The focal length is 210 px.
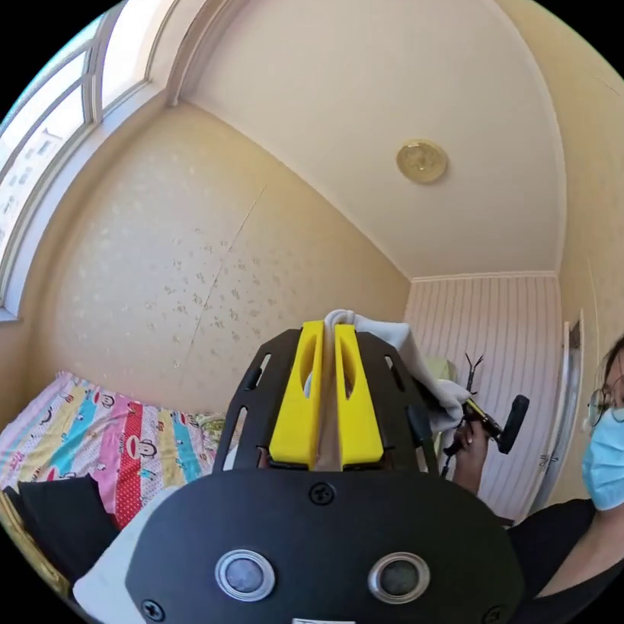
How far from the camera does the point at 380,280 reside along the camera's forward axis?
267.9 cm

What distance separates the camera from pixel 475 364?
6.585 feet

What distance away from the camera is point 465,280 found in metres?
2.487

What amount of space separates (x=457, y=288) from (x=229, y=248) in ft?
9.211

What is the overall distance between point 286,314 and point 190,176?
1.486 meters

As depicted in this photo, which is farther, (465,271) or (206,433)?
(465,271)

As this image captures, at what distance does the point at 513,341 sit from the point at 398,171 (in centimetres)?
223.3

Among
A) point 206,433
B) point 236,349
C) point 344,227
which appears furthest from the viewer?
point 344,227

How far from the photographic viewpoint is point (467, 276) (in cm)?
242.5

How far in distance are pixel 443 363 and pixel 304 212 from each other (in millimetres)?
2235

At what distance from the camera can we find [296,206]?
78.64 inches

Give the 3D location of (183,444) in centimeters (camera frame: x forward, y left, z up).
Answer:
(102.9, 80.6, -78.0)

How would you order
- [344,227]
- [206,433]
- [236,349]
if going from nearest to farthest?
[206,433]
[236,349]
[344,227]

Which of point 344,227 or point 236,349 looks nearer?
point 236,349

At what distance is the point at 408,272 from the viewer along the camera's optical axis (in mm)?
2919

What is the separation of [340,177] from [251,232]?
3.275 ft

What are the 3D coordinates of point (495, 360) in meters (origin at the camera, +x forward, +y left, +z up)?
(1.861, -2.100, -0.531)

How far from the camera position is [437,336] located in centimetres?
250.8

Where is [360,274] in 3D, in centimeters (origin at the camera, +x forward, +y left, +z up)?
(246.4, -55.6, 44.2)

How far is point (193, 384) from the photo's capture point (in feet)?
4.919

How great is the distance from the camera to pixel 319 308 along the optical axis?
2.159 meters

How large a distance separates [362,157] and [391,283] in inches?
66.46

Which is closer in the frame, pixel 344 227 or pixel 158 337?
pixel 158 337
